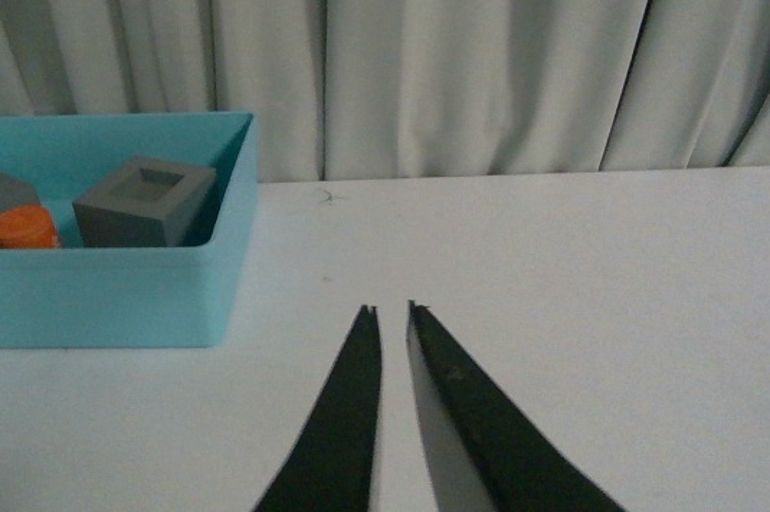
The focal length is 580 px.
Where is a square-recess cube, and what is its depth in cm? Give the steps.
Pixel: (147, 203)
Endpoints: (74, 202), (203, 202)
Apparent size = 203 - 74 = 129 px
True size ~ 10.7 cm
Depth = focal length * true size / apparent size = 580 * 10.7 / 129 = 48.1 cm
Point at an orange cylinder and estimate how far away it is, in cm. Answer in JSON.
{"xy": [26, 226], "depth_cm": 45.4}
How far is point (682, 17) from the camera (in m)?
0.564
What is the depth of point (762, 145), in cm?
66.0
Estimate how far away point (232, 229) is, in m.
0.468
